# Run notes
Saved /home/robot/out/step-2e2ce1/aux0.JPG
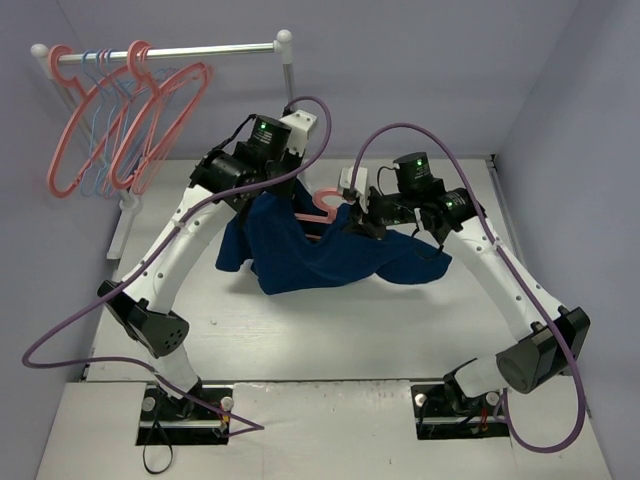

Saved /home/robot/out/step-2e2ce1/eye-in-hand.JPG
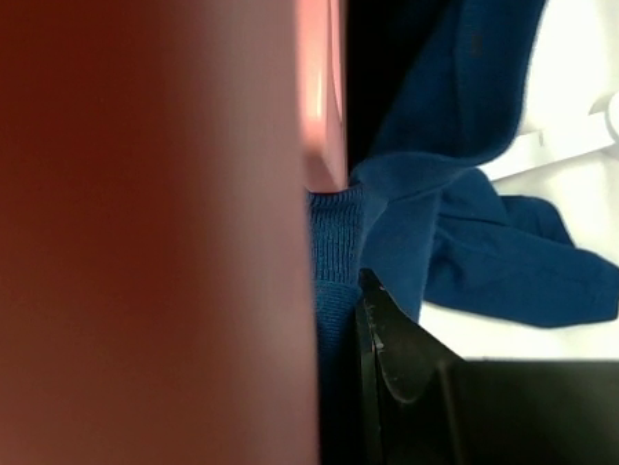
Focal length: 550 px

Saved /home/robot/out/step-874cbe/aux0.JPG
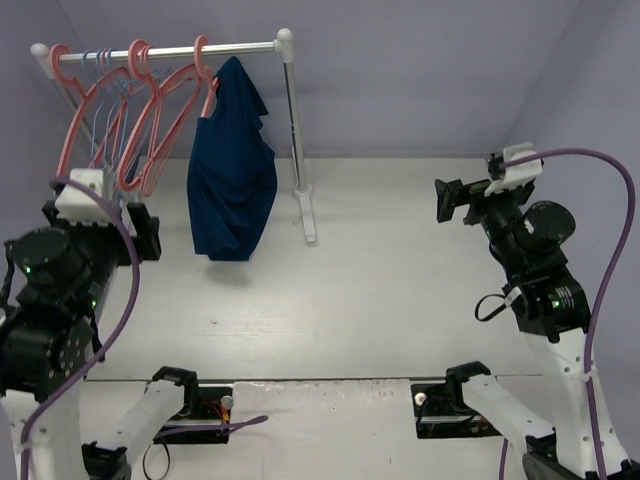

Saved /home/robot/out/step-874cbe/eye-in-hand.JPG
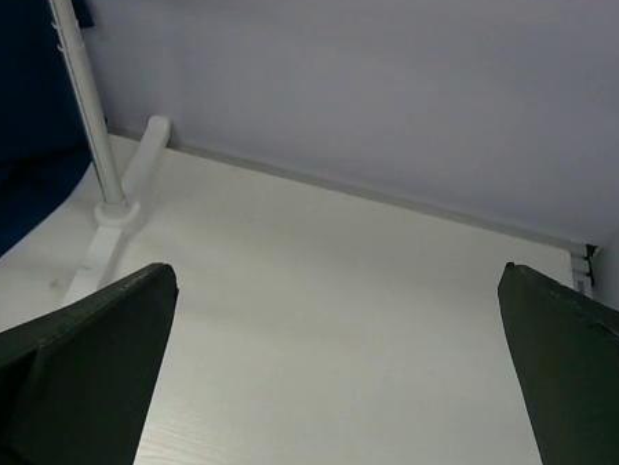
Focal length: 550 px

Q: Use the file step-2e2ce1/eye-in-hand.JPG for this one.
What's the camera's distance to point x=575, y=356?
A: ~426 mm
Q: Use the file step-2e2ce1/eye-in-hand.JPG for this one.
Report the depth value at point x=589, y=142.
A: ~431 mm
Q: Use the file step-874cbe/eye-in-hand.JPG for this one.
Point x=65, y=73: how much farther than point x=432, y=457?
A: ~150 mm
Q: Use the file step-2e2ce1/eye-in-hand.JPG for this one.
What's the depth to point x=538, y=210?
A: ~417 mm
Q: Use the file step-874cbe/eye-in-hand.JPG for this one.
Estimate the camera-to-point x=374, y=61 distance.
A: ~650 mm
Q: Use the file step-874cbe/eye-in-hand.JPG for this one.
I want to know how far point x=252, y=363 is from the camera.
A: ~599 mm
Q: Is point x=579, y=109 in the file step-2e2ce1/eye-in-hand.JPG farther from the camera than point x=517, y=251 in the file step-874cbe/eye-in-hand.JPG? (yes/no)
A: No
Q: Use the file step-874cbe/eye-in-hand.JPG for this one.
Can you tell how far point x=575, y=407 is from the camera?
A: ~99 mm
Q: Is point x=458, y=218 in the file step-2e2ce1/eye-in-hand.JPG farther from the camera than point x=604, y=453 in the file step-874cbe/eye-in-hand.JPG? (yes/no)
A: Yes
